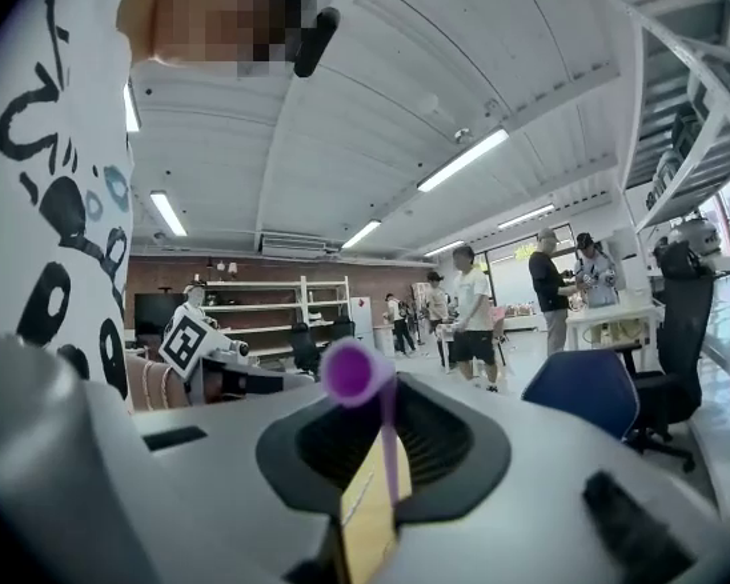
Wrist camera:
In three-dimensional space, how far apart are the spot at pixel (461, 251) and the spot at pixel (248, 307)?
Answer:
approximately 3.90 m
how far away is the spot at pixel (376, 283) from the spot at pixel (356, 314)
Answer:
approximately 1.28 m
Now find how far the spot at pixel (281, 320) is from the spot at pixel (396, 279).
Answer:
approximately 3.40 m
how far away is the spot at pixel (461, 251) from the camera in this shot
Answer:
approximately 2.03 m
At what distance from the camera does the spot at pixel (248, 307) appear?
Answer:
approximately 3.81 m
